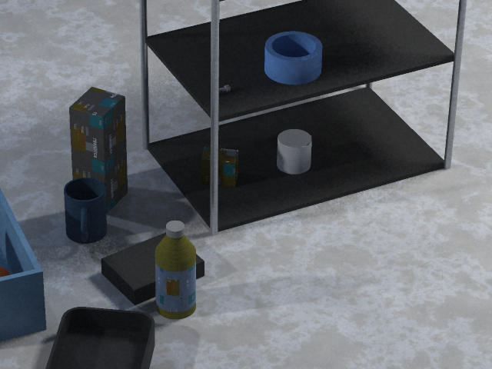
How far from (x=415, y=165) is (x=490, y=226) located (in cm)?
21.0

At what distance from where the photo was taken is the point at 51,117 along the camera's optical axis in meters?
3.429

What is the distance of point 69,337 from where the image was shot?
2.898 m

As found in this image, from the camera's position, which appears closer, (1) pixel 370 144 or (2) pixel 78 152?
(2) pixel 78 152

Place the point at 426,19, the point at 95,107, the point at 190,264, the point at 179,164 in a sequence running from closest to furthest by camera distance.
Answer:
the point at 190,264 < the point at 95,107 < the point at 179,164 < the point at 426,19

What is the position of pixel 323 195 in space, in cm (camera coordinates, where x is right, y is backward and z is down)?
(13.8, -321.8, 2.0)

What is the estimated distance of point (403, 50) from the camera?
3188mm

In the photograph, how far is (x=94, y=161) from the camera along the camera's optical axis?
3.119 metres

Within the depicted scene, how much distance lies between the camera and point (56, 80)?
353.7 centimetres

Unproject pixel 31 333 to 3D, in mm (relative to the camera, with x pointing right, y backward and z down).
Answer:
(-345, -2909, 240)

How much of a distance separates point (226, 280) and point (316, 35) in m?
0.497

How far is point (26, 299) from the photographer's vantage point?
286.6 centimetres

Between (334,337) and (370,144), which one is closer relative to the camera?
(334,337)

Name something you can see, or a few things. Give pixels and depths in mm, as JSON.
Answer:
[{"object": "mug", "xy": [85, 210], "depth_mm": 3054}]

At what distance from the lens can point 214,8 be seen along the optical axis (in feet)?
9.418

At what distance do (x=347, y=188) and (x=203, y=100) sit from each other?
353 mm

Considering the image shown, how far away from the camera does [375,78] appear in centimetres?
311.5

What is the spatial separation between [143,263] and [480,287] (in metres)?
0.565
